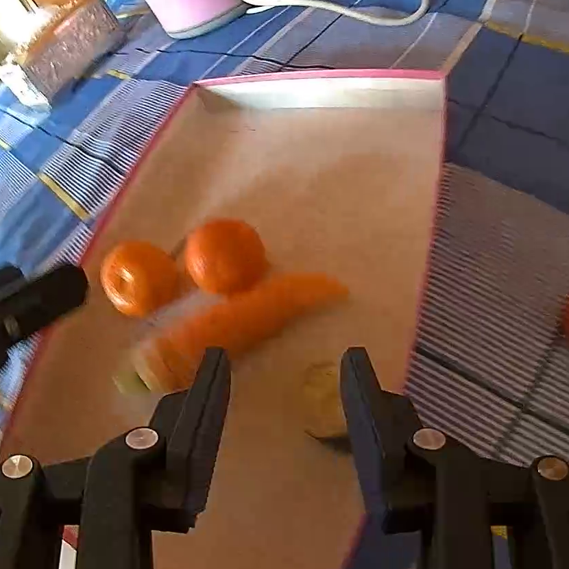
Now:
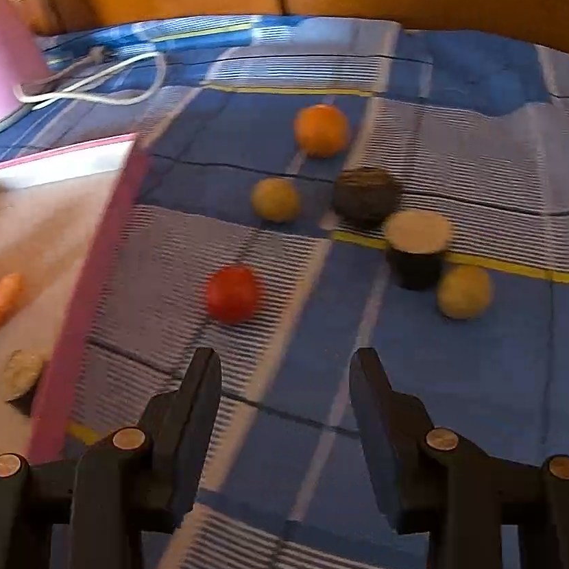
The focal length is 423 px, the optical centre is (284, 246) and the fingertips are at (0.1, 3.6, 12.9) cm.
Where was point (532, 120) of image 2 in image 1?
out of view
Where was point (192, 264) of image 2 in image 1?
[531, 262]
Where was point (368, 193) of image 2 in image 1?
out of view
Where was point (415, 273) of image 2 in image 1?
out of view
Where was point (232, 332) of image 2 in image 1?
out of view
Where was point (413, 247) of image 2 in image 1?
out of view
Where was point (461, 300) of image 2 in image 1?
out of view
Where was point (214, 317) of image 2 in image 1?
out of view
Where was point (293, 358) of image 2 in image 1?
out of view
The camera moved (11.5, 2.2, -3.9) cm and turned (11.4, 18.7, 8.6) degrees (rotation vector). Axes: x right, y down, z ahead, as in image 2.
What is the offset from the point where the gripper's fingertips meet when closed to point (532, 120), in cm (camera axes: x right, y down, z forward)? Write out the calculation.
Same point in image 1: out of view, so can't triangulate
Depth ~ 27.1 cm
Right of the camera ~ 18.8 cm
Down from the camera ~ -9.6 cm
Offset = (right, down, depth) - fingertips = (18.8, -9.6, 27.1) - (0.1, 3.6, 12.9) = (18.7, -13.2, 14.2) cm
Between the fingers? no
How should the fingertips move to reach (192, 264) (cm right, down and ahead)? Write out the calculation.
Same point in image 1: (531, 262)
Lens distortion: too large to triangulate
Depth ~ 24.5 cm
Right of the camera = (x - centre x) * depth / focal length = (192 - 284) * 24.5 / 423 = -5.3 cm
Down from the camera = (y - centre y) * depth / focal length = (264 - 246) * 24.5 / 423 = 1.0 cm
Offset = (right, down, depth) - fingertips = (-5.3, 1.0, 24.5) - (0.1, 3.6, 12.9) = (-5.4, -2.6, 11.6) cm
Between the fingers? no
